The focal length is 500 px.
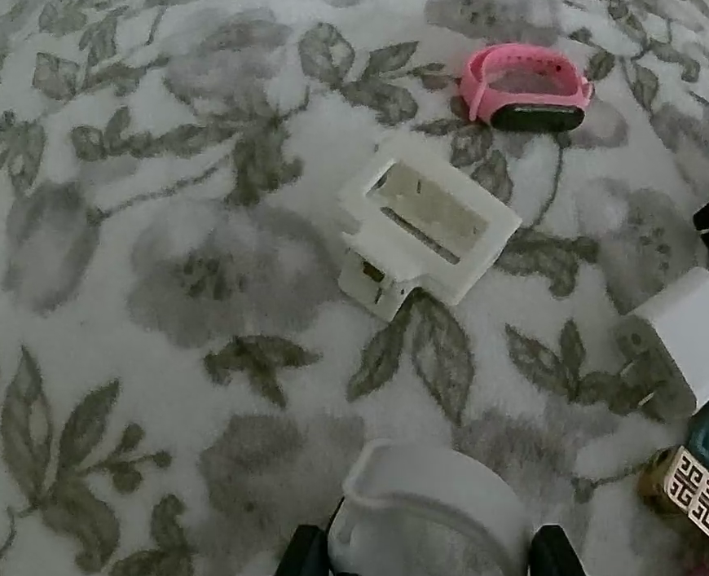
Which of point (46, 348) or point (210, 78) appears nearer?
point (46, 348)

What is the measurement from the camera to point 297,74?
0.705 feet

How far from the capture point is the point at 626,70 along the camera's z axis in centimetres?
22.7

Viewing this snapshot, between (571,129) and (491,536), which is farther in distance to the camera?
(571,129)

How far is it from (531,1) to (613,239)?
0.154 metres

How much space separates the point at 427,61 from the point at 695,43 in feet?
0.687

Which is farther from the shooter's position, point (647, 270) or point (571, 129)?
point (571, 129)

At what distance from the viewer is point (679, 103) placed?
219 millimetres

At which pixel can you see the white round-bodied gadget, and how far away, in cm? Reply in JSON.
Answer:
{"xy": [432, 543], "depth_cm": 10.4}

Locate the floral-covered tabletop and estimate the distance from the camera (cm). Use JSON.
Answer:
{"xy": [118, 307], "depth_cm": 16.8}

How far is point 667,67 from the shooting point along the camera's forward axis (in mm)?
233

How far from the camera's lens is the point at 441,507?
0.098m

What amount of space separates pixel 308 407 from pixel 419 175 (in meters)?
0.082

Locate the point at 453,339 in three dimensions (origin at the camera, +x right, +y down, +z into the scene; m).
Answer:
(0.033, 0.017, 0.166)

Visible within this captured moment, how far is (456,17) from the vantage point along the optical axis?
237 mm

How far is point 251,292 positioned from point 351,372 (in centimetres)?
4.5

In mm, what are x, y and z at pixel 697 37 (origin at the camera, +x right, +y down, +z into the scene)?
(227, -200, 267)

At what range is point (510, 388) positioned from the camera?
0.526 ft

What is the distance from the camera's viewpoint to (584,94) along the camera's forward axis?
0.202 metres
